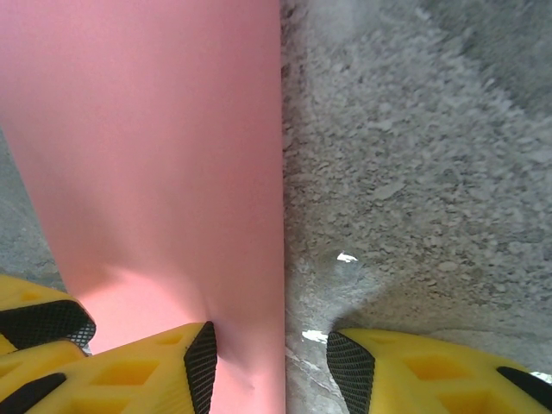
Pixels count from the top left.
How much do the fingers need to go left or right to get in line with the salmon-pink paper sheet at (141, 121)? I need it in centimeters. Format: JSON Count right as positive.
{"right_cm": -3.3}
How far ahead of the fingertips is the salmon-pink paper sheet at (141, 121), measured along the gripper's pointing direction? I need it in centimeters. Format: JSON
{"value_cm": 1.0}
